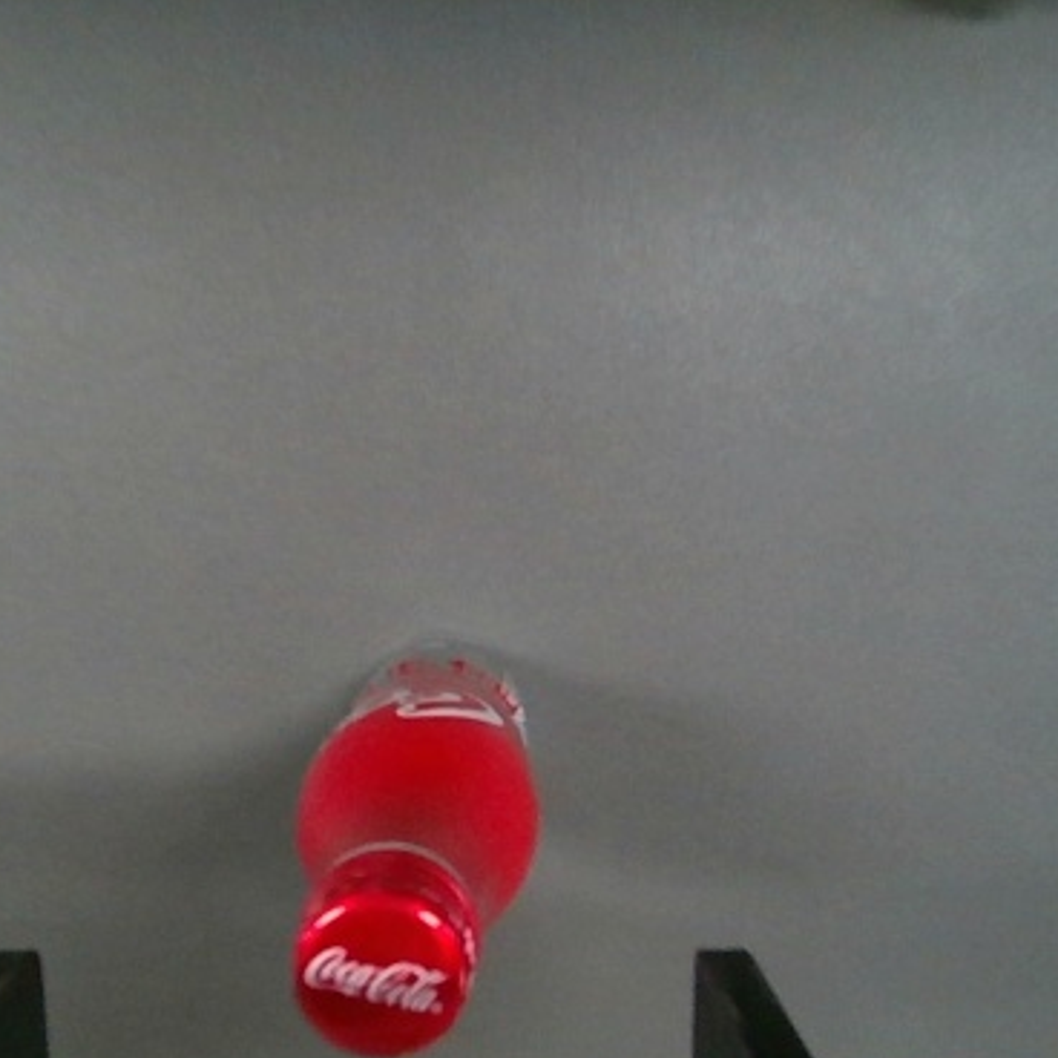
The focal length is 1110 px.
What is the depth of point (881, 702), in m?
0.338
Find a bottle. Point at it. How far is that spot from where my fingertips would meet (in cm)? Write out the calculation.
Where the fingertips would meet: at (357, 971), depth ≈ 15.5 cm
Bottle: at (418, 803), depth ≈ 20.3 cm
Ahead = object depth - fingertip depth = 20.3 - 15.5 = 4.8 cm
Right of the fingertips ≈ 0.8 cm
Down from the fingertips ≈ -1.4 cm
Total distance = √(ahead² + right² + down²) = √(4.8² + 0.8² + (-1.4)²) = 5.1 cm
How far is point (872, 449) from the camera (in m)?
0.332
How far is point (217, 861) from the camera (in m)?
0.351
